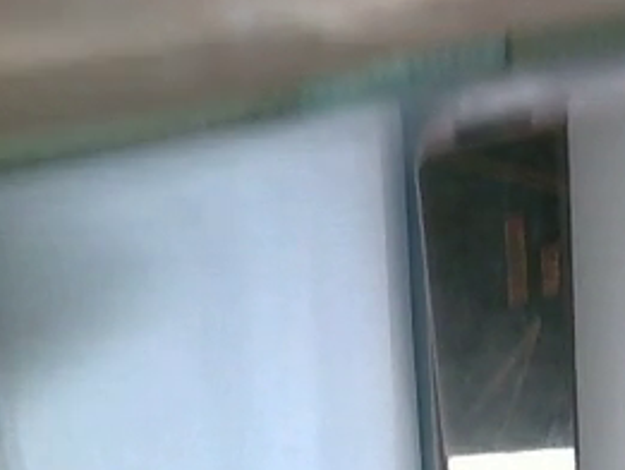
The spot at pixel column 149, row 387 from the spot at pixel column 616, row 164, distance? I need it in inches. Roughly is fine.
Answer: 3 in
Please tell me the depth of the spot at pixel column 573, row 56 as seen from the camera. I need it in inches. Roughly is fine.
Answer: 6 in
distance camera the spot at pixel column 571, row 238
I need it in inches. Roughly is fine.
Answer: 6 in
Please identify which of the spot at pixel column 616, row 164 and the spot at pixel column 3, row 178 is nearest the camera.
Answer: The spot at pixel column 3, row 178
